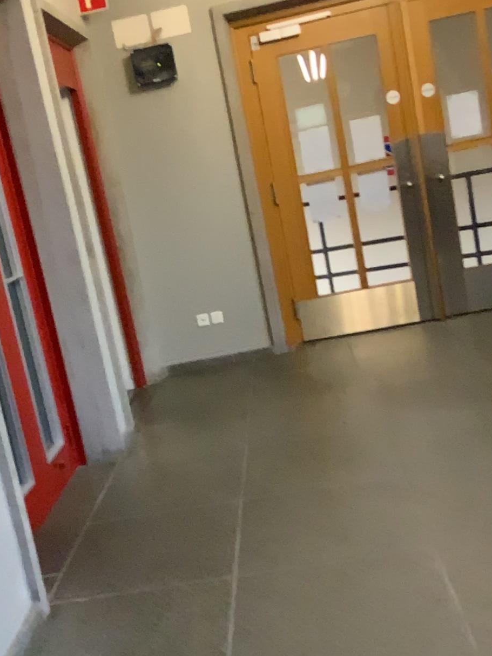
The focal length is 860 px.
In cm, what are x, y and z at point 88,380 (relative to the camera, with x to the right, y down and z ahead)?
(-82, 27, 443)

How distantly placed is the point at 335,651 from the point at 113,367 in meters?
2.50

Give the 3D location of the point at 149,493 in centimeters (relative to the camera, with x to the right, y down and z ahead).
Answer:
(-45, 77, 398)

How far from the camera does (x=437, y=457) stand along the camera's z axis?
3.76m

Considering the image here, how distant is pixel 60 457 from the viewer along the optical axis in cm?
422

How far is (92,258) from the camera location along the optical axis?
455 centimetres

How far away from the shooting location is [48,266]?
4.28m

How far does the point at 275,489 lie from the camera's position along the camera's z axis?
12.3 ft

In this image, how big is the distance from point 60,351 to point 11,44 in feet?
5.00

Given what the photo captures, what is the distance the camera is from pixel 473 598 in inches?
102

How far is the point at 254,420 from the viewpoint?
4821 millimetres

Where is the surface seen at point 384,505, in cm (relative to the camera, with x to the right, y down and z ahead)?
(53, 69, 337)

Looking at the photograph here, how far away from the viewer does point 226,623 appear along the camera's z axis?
8.91ft

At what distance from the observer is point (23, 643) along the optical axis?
2.74 m
